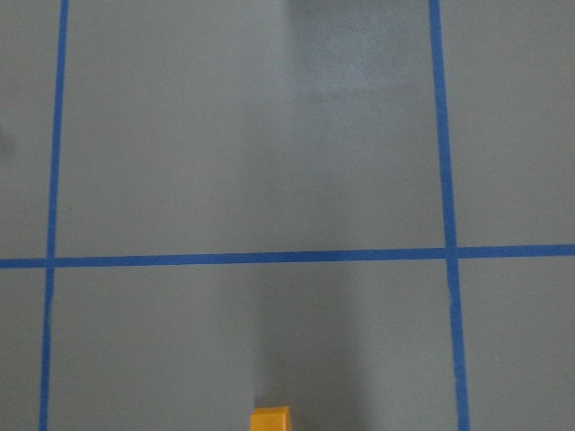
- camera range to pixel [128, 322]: 16.3 inches
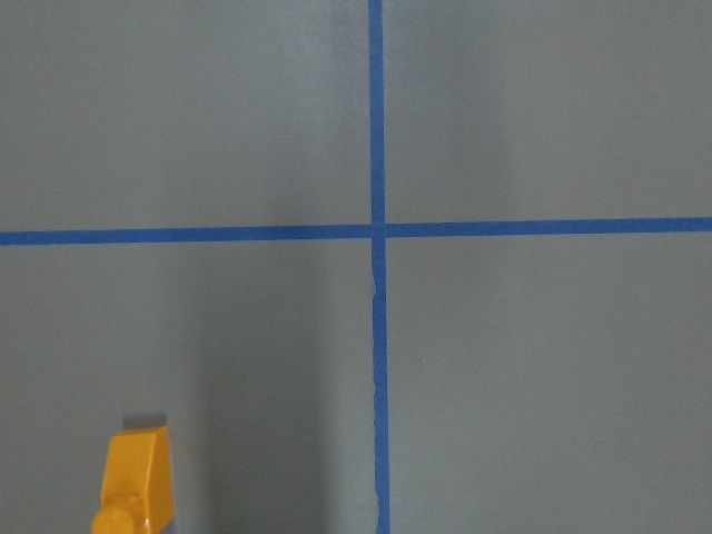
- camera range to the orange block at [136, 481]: 13.1 inches
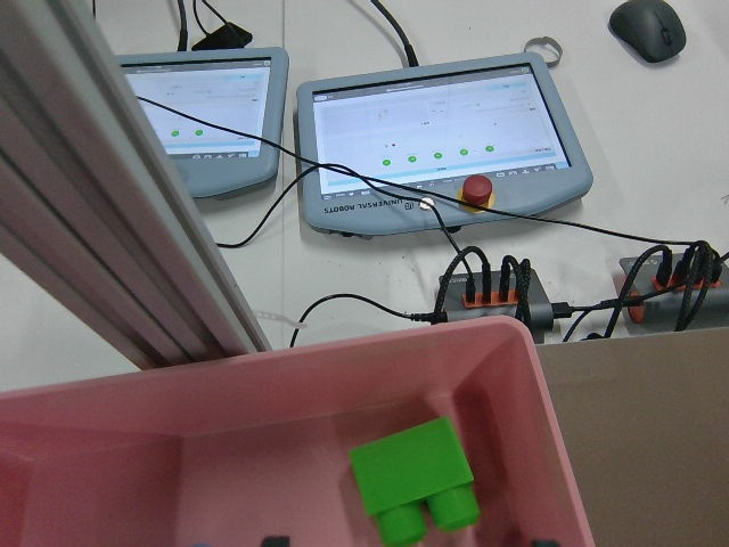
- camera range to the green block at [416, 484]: 11.6 inches
